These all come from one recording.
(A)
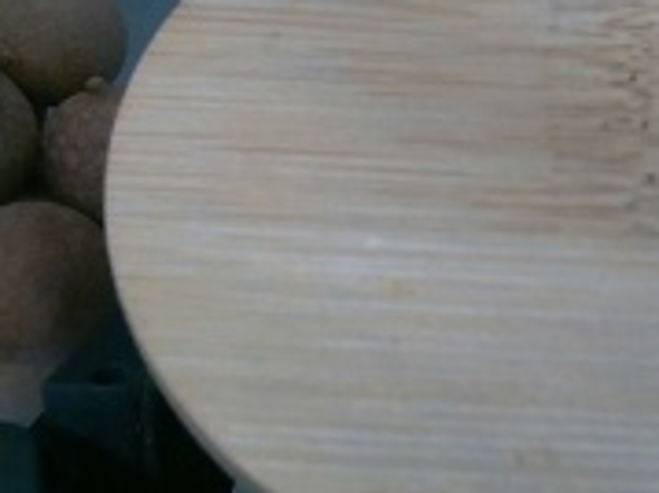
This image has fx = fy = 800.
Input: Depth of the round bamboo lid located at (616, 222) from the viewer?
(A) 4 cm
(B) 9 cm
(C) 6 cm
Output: C
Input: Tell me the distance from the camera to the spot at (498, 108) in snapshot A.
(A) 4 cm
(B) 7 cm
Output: B
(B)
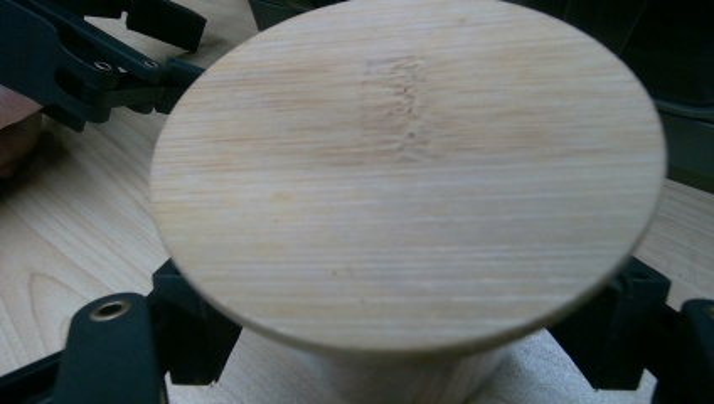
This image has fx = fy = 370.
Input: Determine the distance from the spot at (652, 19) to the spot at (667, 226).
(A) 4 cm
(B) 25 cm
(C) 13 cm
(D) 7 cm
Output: D
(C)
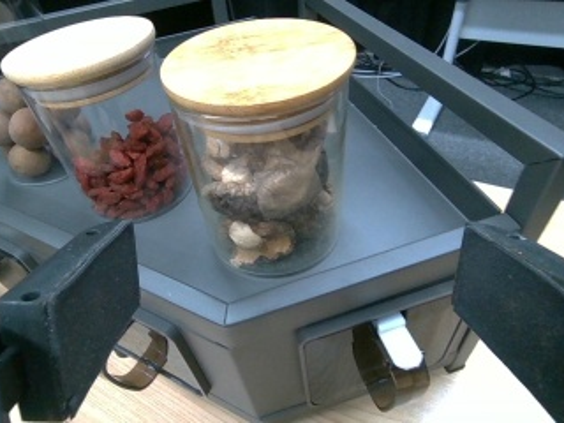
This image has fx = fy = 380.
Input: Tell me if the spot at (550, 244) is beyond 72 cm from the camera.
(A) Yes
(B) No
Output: B
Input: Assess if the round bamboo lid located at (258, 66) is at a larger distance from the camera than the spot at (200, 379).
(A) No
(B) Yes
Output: A
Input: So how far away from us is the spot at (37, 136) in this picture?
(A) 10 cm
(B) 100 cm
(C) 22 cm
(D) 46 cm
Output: C
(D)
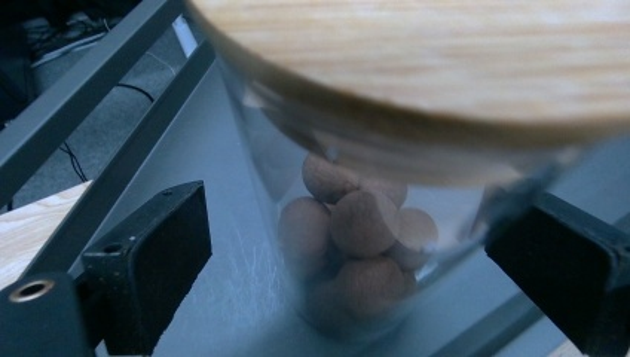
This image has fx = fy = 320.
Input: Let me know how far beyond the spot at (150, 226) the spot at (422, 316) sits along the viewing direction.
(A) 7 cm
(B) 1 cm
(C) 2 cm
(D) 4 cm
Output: A
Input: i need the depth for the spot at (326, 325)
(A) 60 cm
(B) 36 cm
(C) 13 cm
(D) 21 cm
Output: C
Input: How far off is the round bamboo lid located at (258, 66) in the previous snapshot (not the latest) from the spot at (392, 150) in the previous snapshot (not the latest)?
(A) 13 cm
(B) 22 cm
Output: A
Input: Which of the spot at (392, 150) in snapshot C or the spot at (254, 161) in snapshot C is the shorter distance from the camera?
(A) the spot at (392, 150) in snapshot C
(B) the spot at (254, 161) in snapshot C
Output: B
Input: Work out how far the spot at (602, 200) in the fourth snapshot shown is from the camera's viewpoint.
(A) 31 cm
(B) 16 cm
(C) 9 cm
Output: B
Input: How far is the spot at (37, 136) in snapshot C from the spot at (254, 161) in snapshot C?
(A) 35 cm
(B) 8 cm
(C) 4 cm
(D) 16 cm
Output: D
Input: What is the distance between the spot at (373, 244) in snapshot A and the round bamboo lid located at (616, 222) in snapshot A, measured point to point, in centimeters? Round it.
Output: 2 cm
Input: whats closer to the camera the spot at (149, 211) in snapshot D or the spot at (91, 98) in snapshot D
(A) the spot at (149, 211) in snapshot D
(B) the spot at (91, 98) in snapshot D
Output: A
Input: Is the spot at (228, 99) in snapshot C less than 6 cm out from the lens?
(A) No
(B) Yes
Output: A
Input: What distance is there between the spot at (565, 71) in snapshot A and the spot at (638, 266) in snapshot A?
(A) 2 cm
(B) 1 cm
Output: A
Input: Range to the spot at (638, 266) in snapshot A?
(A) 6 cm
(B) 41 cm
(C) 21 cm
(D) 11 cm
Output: A
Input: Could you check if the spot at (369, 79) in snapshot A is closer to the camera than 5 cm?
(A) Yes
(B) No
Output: B
